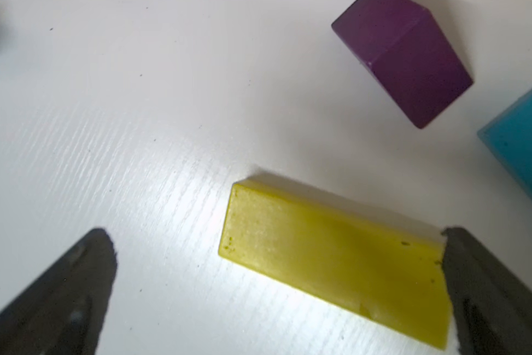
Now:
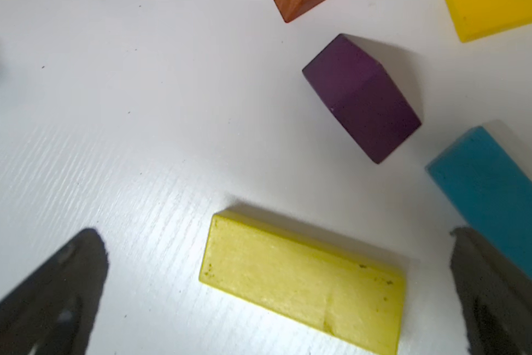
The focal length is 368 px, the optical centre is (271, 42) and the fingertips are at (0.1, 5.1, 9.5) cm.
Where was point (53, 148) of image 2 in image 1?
[64, 114]
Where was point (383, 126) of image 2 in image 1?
[426, 85]
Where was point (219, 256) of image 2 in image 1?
[240, 229]
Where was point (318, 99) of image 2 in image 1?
[351, 56]
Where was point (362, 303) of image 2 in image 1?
[404, 284]
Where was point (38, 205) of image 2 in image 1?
[49, 173]
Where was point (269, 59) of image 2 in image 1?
[292, 15]
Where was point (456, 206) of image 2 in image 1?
[517, 176]
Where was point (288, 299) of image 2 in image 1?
[317, 278]
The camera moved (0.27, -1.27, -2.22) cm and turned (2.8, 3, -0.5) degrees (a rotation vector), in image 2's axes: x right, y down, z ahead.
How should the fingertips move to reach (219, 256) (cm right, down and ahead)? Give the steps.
Match in image 1: (240, 229)
Lens distortion: small
Corrected for the turn = (240, 229) rotated by (-2.8, -3, 0.5) degrees = (218, 253)
Shift in y = 253 − 256 = -3 px, too small to triangulate
Depth by eye ≈ 17.2 cm
Right of the camera ≈ -2.4 cm
Down from the camera ≈ 9.4 cm
Offset = (right, down, depth) − fingertips = (-2.4, 9.4, 17.2) − (0.1, 5.1, 9.5) = (-2.5, 4.3, 7.7) cm
If I closed now, would that point be between the fingertips? no
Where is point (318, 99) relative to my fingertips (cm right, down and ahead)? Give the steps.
Match in image 1: (351, 56)
Lens distortion: small, but non-square pixels can throw off triangulation
Depth by eye ≈ 19.2 cm
Right of the camera ≈ 2.5 cm
Down from the camera ≈ 2.7 cm
Offset = (right, down, depth) − fingertips = (2.5, 2.7, 19.2) − (0.1, 5.1, 9.5) = (2.4, -2.4, 9.7) cm
If I closed now, would that point be between the fingertips? no
